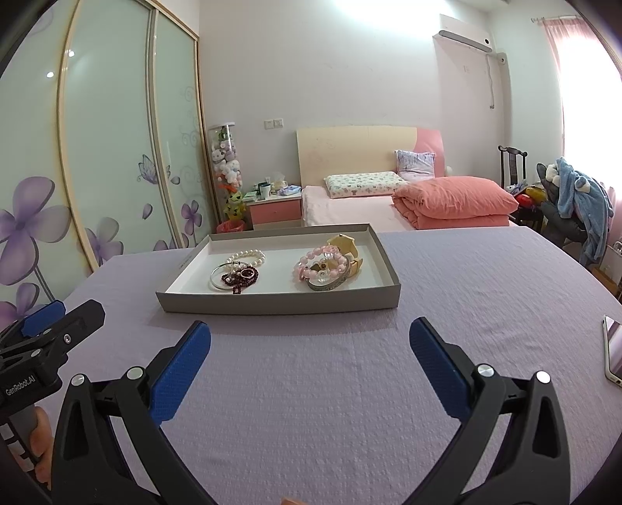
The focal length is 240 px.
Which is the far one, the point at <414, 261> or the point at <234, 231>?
the point at <234, 231>
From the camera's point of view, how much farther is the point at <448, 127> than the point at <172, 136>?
0.60 meters
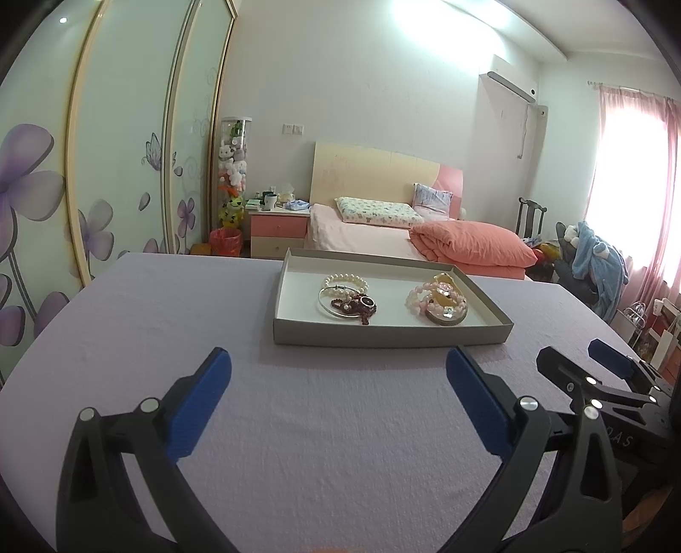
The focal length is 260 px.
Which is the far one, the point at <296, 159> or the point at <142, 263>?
the point at <296, 159>
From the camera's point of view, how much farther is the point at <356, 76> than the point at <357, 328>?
1.48 meters
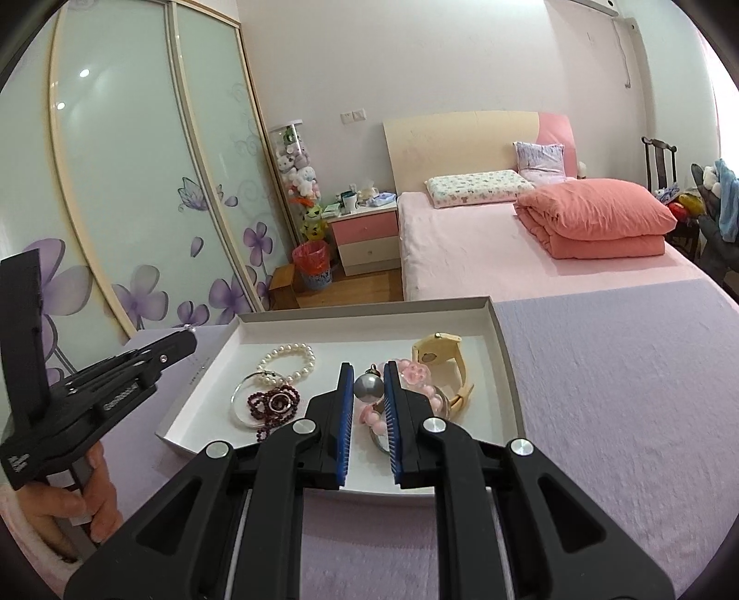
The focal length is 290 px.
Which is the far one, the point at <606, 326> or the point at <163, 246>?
the point at <163, 246>
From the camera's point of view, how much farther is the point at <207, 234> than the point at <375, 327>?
0.92 meters
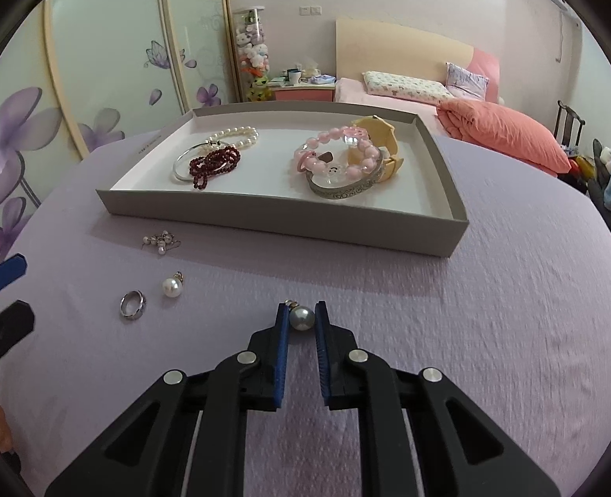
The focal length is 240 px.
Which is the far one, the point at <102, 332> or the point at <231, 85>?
the point at <231, 85>
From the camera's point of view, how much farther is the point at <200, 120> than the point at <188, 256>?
0.15 meters
